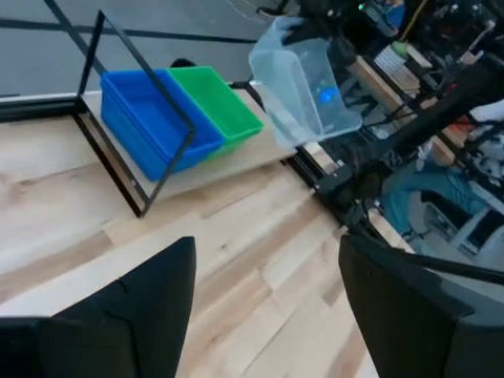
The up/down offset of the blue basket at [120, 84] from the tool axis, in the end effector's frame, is 3.6 centimetres up.
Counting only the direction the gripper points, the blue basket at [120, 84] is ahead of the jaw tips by 39.2 centimetres.
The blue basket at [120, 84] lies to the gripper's left.
